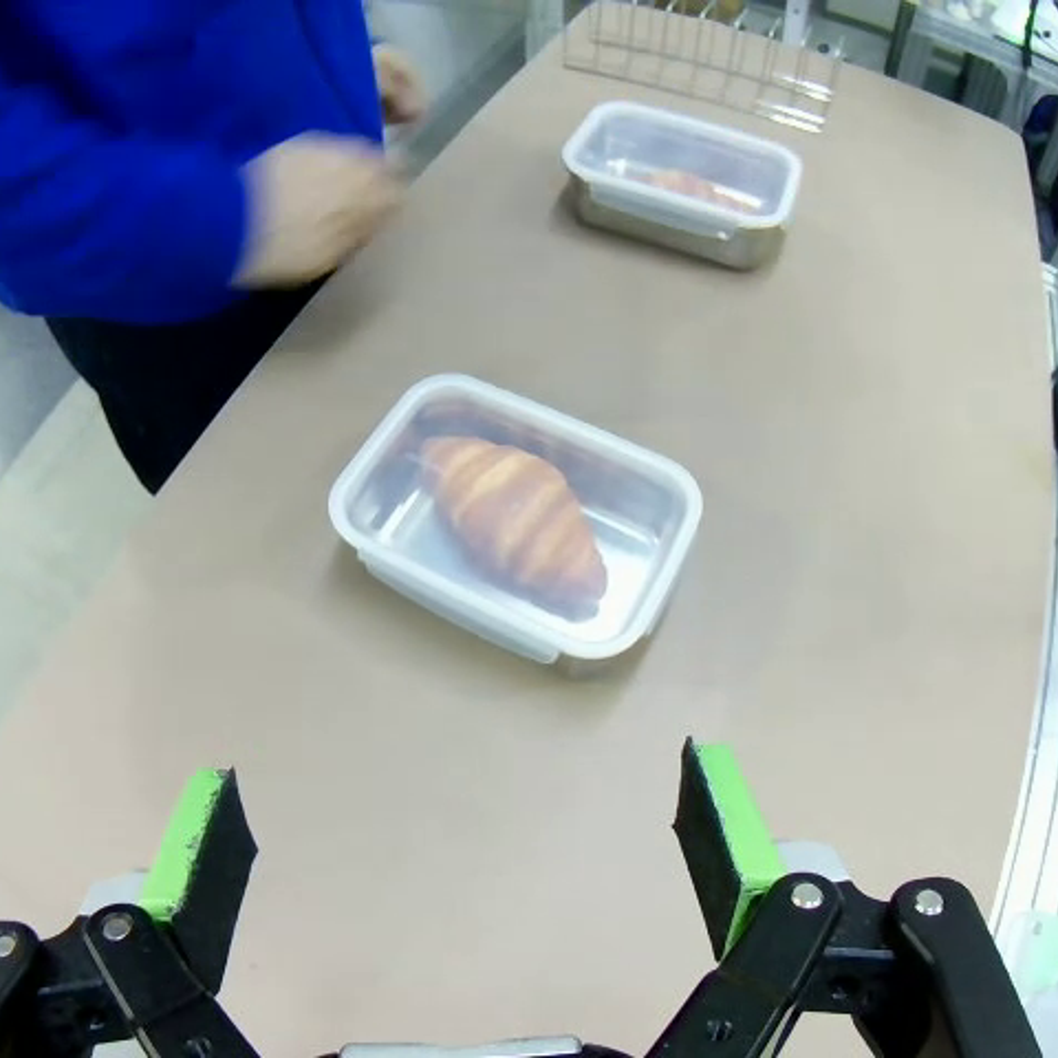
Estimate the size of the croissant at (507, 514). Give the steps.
Physical size ≈ 12.9 cm
Endpoints: (424, 471), (606, 567)
Size in the image = sqrt((606 - 424)^2 + (567 - 471)^2) = 206 px
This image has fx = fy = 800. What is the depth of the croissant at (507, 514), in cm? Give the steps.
Distance from the camera = focal length * physical size / size in the image = 800 * 12.9 / 206 = 50.1 cm
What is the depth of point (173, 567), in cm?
50.0
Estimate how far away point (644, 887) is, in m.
0.38
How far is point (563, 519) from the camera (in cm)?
45.6
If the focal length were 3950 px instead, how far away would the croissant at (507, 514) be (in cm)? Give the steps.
Distance from the camera = focal length * physical size / size in the image = 3950 * 12.9 / 206 = 247.4 cm
